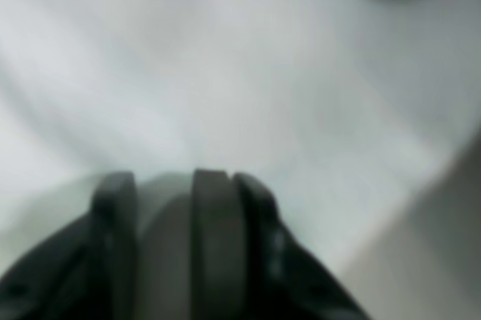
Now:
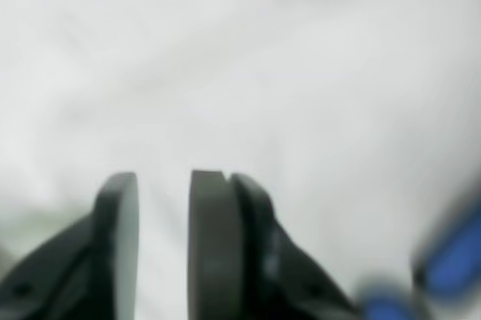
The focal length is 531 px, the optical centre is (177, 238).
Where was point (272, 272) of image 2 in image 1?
on the gripper
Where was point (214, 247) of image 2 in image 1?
on the gripper
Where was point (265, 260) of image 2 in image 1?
on the gripper
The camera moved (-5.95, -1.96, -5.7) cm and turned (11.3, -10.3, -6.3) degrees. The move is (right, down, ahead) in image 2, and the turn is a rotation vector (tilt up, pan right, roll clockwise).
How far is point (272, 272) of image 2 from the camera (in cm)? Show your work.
Match in image 1: it moves with the camera, so can't triangulate
Depth ≈ 8.7 cm
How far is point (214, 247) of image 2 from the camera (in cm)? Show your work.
Match in image 1: it moves with the camera, so can't triangulate
Depth ≈ 9.1 cm
